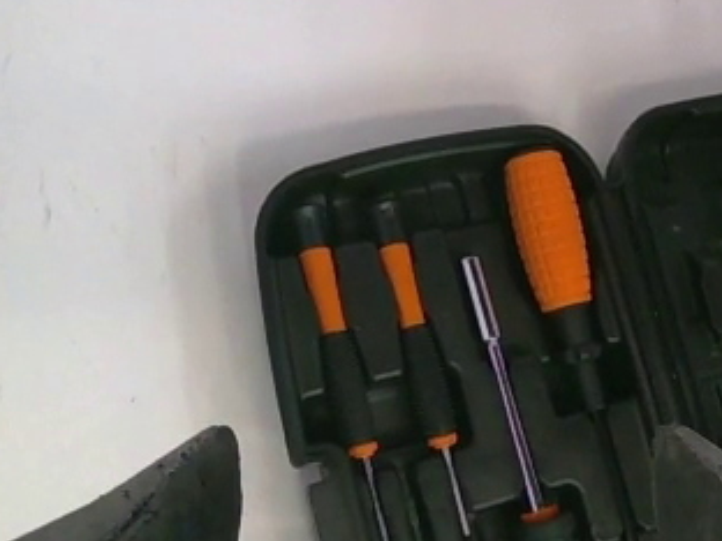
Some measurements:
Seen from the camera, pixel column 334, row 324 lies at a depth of 33.1 cm.
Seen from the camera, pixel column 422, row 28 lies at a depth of 39.4 cm.
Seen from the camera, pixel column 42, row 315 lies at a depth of 34.0 cm.
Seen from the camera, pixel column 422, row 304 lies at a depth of 34.1 cm.
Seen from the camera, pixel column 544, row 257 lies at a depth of 34.7 cm.
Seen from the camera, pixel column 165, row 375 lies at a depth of 34.2 cm.
